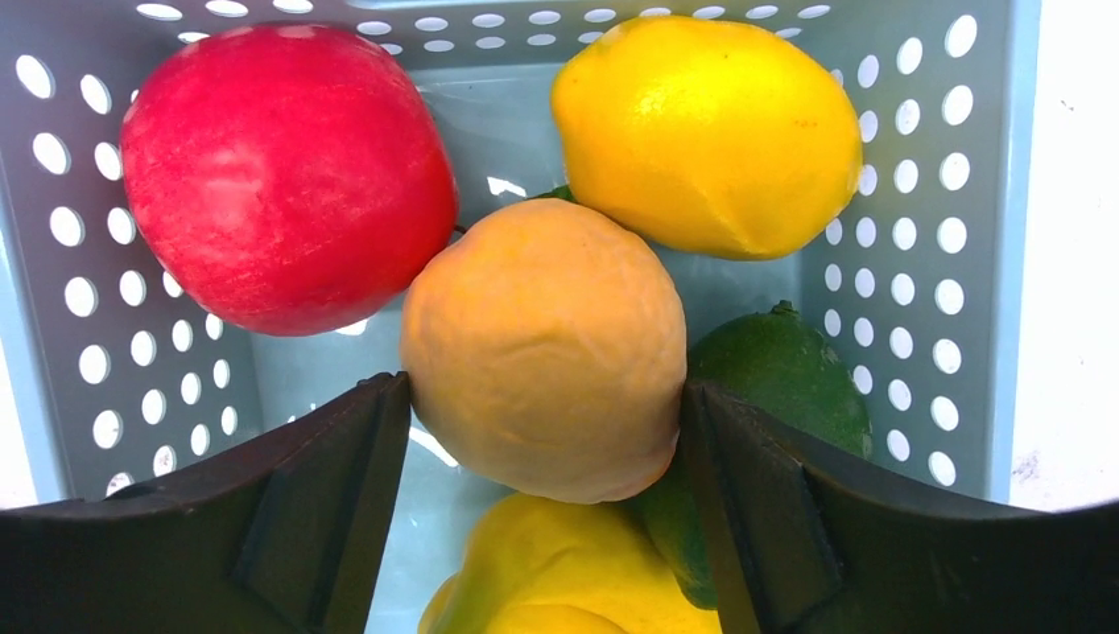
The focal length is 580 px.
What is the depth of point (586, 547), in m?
0.17
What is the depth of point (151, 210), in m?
0.12
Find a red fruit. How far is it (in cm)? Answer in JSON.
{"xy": [293, 197], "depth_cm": 12.0}
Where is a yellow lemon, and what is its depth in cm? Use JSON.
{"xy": [709, 119], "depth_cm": 13.1}
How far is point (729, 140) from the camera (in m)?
0.13
